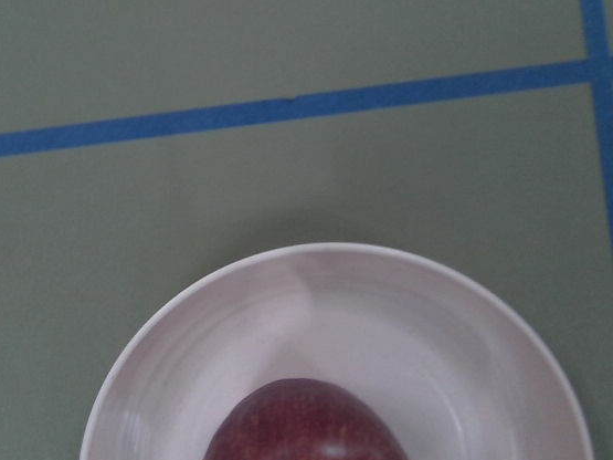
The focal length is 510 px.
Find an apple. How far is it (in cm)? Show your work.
Location: (299, 436)
Edge pixels: (213, 436), (393, 436)
Apparent size = 393 - 213 = 180 px
Actual size ≈ 6.5 cm
Depth = focal length · actual size / apparent size = 510 · 6.5 / 180 = 18.4 cm
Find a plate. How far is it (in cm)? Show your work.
Location: (386, 323)
Edge pixels: (112, 368), (560, 368)
Apparent size = 560 - 112 = 448 px
Actual size ≈ 17.3 cm
Depth = focal length · actual size / apparent size = 510 · 17.3 / 448 = 19.7 cm
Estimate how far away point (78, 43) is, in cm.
22.2
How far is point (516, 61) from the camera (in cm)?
21.9
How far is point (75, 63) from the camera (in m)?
0.222
